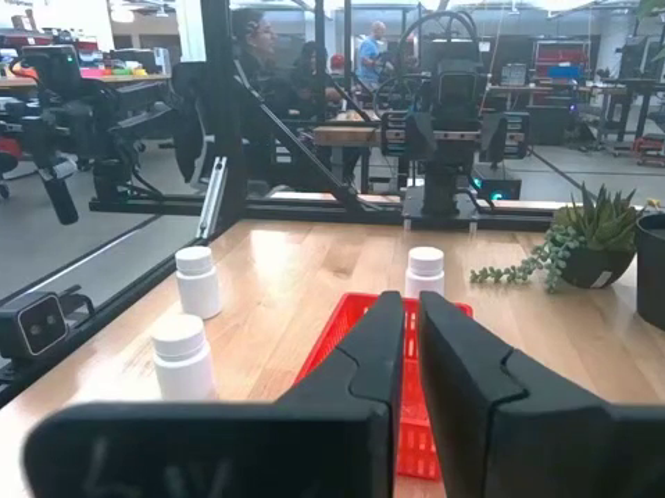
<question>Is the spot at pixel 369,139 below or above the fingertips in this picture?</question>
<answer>Above</answer>
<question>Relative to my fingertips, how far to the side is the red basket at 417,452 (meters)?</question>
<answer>Right 0.021 metres</answer>
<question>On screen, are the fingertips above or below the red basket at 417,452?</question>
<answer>Above</answer>
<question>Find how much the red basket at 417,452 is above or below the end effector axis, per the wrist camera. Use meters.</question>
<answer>Down 0.165 metres</answer>
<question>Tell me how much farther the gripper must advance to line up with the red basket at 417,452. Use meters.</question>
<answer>Approximately 0.127 metres</answer>
